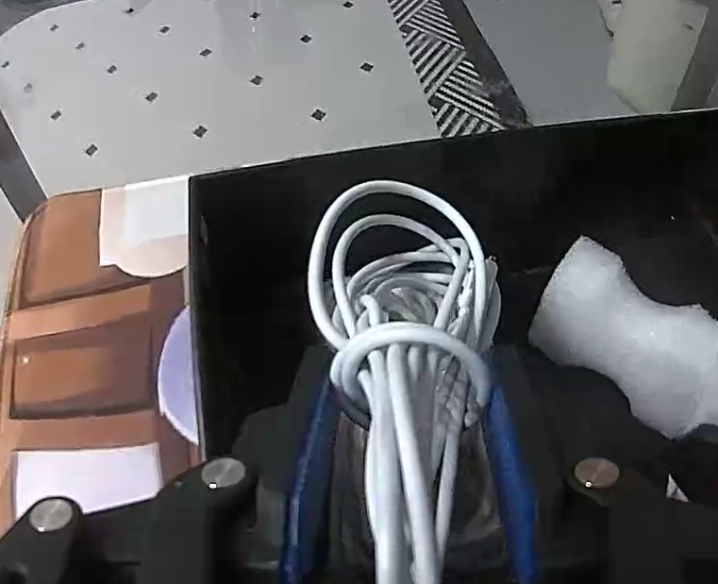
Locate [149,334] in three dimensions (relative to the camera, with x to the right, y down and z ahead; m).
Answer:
(-0.075, 0.017, 0.199)

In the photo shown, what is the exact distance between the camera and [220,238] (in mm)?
154

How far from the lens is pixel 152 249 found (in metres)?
0.219

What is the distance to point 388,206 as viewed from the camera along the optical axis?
0.500 feet

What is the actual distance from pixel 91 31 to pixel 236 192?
31.2 centimetres

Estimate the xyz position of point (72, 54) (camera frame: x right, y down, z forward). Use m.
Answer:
(-0.205, -0.158, 0.346)

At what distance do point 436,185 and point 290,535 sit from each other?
0.352ft

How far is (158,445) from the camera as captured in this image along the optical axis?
177mm

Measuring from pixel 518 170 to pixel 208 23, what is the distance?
309 millimetres

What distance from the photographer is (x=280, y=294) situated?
168mm

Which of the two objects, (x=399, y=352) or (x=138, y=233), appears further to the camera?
(x=138, y=233)

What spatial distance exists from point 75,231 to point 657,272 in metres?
0.228

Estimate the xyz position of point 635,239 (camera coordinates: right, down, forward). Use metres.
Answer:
(0.098, -0.017, 0.189)

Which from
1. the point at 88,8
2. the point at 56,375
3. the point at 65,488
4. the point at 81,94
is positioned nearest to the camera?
the point at 65,488

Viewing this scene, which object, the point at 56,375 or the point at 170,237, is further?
the point at 170,237

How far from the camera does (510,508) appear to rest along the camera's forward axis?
8.0cm

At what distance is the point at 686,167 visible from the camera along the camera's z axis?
17.3 centimetres

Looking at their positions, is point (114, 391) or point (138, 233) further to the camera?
point (138, 233)

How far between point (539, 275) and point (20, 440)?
0.193 metres

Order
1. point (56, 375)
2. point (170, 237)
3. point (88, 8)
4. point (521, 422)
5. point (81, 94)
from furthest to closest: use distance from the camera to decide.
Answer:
point (88, 8) > point (81, 94) > point (170, 237) > point (56, 375) > point (521, 422)

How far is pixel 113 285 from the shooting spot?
8.27 inches

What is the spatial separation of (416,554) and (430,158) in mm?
103

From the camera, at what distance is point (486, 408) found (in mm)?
103
